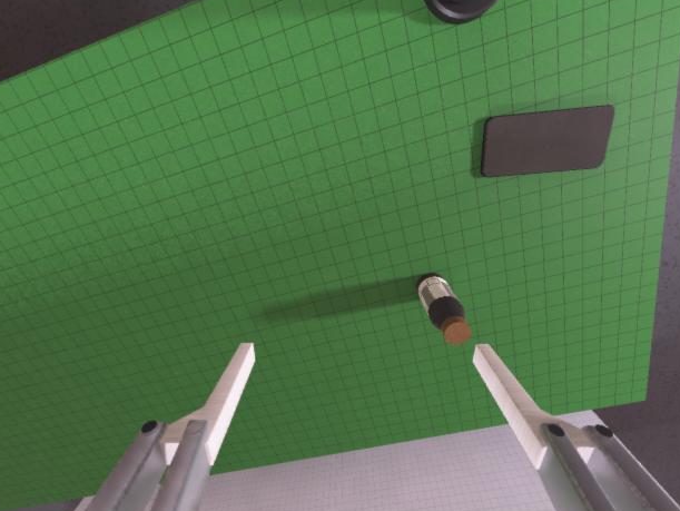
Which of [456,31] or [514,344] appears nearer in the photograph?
[456,31]

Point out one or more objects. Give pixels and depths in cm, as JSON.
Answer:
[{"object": "bottle", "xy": [443, 307], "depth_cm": 35.4}, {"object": "phone", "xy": [545, 141], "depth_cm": 36.2}]

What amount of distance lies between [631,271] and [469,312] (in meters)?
0.23

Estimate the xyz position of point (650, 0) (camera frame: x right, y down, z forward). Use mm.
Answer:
(331, -271, 318)

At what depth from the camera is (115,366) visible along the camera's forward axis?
1.705 feet

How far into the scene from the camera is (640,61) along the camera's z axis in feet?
1.11

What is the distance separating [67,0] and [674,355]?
8.509ft

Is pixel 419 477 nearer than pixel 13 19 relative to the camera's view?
Yes

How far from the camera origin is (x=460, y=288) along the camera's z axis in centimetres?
44.6

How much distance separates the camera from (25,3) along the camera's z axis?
888 millimetres

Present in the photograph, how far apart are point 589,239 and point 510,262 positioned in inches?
4.22

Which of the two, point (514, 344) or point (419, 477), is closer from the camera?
point (514, 344)

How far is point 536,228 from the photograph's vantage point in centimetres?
40.9

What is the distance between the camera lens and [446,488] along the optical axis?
638 millimetres

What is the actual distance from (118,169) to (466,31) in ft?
1.53

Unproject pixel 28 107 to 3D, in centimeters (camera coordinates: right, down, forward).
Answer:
(-39.4, -18.6, 37.1)

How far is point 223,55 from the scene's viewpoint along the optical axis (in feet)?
1.13

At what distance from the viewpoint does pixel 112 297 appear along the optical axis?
1.537 feet
